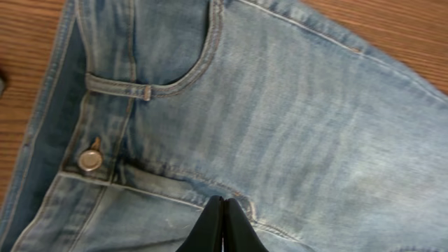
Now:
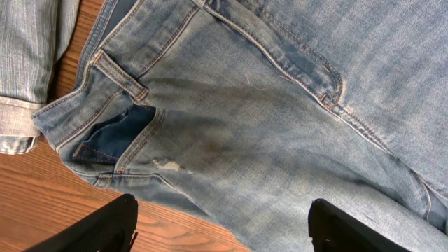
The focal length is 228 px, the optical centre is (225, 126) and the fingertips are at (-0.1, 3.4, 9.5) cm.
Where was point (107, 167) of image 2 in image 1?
out of view
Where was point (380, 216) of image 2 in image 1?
out of view
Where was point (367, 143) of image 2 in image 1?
[284, 241]
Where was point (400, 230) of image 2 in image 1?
out of view
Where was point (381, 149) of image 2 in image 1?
[295, 242]
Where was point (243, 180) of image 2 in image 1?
out of view
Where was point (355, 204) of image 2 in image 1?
out of view
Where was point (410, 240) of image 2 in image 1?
out of view
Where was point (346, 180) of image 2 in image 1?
out of view
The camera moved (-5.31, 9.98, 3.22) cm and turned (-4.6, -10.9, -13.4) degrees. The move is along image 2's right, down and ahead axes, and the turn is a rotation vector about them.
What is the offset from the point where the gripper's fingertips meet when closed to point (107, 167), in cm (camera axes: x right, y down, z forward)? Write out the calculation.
Match in image 1: out of view, so can't triangulate
Estimated depth ≈ 22.7 cm
Right of the camera = (x - centre x) × depth / focal length = (107 - 225) × 22.7 / 228 = -11.7 cm
Down from the camera = (y - centre y) × depth / focal length = (167 - 126) × 22.7 / 228 = 4.1 cm
Offset = (right, down, depth) - fingertips = (-11.7, 4.1, 22.7) - (-0.1, 3.4, 9.5) = (-11.6, 0.7, 13.2) cm
Between the fingers? no
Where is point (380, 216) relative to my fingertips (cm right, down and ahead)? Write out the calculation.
Match in image 1: out of view, so can't triangulate
Estimated depth ≈ 22.9 cm
Right of the camera ≈ 15.8 cm
Down from the camera ≈ 9.1 cm
Offset = (right, down, depth) - fingertips = (15.8, 9.1, 22.9) - (-0.1, 3.4, 9.5) = (15.9, 5.7, 13.4) cm
Between the fingers? no
